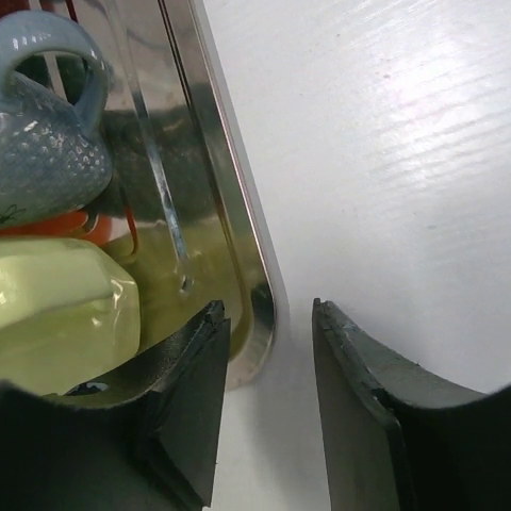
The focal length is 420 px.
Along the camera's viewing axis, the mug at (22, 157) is 5.5 in out.
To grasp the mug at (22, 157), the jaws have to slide left.
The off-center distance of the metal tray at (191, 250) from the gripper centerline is 1.3 in left.
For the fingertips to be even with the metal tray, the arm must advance 1.2 in.
